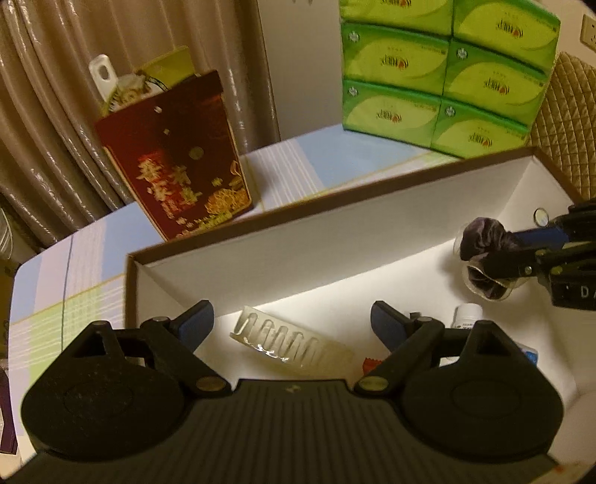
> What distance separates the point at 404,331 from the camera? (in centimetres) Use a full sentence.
In this image, the depth of the point at 404,331 is roughly 10.3 centimeters.
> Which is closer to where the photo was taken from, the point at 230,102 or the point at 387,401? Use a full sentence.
Comparing the point at 230,102 with the point at 387,401, the nearer to the camera is the point at 387,401.
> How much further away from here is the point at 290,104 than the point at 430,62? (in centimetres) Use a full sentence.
The depth of the point at 290,104 exceeds that of the point at 430,62 by 75.0 centimeters.
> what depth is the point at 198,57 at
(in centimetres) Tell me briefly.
The depth of the point at 198,57 is 89.1 centimeters.
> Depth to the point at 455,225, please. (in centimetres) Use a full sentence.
From where the picture was taken, the point at 455,225 is about 23.2 centimeters away.
